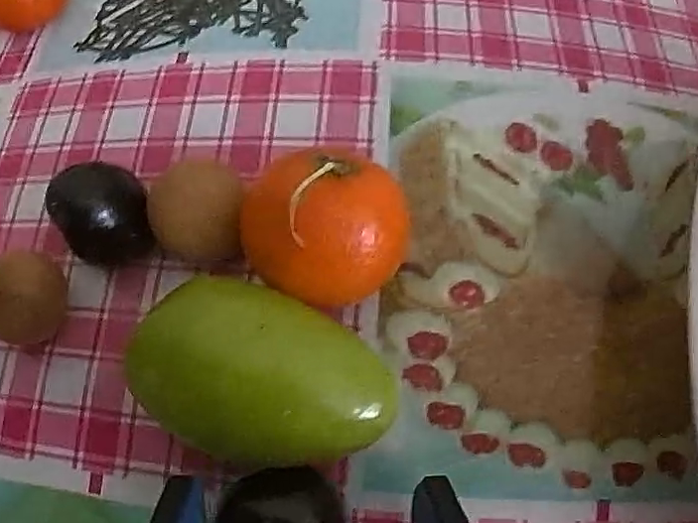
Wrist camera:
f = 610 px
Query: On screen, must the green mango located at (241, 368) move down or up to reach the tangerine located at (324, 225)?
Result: up
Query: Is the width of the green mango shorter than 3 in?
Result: yes
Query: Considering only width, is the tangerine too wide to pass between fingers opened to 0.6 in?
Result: yes
